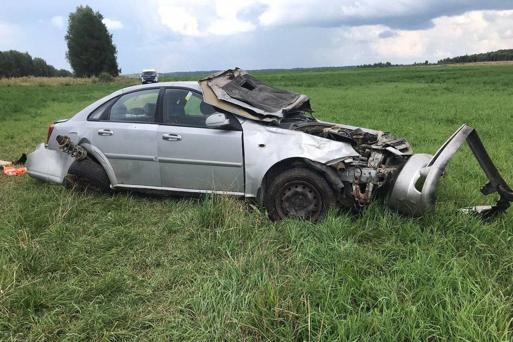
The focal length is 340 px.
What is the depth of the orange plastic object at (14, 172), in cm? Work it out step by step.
Opposite edges: (3, 171), (26, 171)
Real span ≈ 39.5 cm
Span in the image = 26 − 3 = 23 px
Depth = focal length × real span / span in the image = 340 × 39.5 / 23 = 583.9 cm
